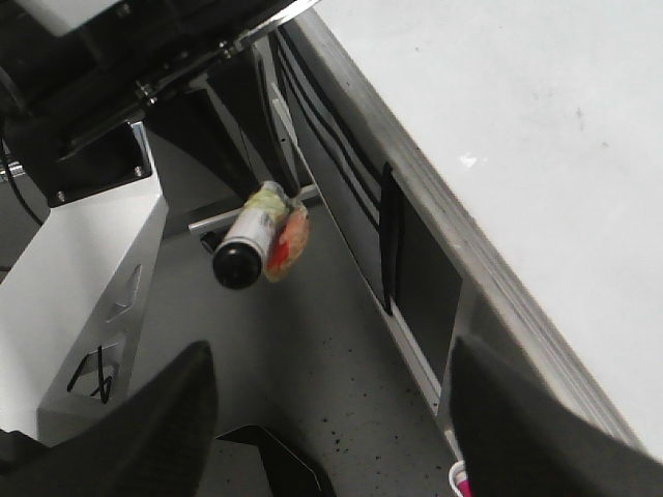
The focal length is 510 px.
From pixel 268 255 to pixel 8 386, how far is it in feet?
1.208

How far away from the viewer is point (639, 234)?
21.1 centimetres

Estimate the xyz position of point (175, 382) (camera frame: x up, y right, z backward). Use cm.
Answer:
(-2.5, -2.8, -9.0)

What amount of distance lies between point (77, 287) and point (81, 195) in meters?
0.081

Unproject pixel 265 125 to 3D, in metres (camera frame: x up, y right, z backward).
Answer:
(0.056, -0.035, -0.253)

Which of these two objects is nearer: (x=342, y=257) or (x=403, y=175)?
(x=403, y=175)

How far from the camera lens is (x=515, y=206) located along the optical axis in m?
0.251

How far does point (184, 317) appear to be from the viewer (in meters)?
1.219

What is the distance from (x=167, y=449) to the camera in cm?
8.1

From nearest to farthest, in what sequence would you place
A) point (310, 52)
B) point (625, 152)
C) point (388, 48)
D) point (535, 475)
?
point (535, 475), point (625, 152), point (388, 48), point (310, 52)

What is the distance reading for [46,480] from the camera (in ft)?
0.206

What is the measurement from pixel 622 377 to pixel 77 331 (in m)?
0.400

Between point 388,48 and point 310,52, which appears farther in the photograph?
point 310,52

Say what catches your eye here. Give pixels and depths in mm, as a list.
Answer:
- marker (260, 243): 166 mm

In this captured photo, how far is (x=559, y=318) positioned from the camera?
226 millimetres

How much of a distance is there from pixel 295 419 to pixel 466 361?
1.019 m

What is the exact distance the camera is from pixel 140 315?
485mm

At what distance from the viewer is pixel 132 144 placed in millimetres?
452
